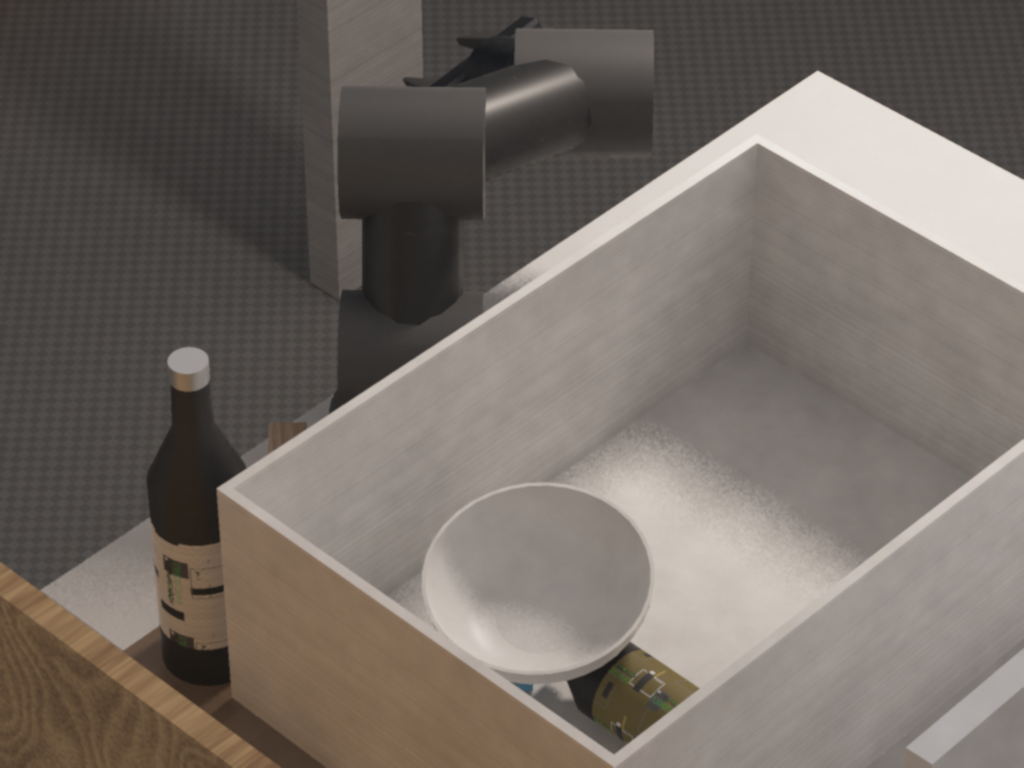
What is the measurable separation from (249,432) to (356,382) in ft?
4.308

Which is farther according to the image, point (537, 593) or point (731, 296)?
point (731, 296)

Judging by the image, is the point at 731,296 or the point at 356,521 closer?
the point at 356,521

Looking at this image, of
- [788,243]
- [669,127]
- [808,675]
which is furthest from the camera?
[669,127]

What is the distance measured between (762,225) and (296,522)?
52.3cm

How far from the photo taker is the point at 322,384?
432.0 centimetres

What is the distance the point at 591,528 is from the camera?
2829 millimetres

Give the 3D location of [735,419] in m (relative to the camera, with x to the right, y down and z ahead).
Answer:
(0.188, 0.030, 3.078)

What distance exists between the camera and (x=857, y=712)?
2.725 m

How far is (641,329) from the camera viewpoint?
301.3 cm

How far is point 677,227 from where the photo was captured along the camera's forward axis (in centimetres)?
297.9

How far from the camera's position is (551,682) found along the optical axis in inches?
107.66

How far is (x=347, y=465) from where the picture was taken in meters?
2.790

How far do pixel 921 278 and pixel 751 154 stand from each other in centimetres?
18.1

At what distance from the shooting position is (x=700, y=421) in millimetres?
3076

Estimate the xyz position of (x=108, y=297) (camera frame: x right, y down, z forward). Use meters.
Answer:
(-0.489, -0.105, 4.442)

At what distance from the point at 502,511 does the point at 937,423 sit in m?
0.408
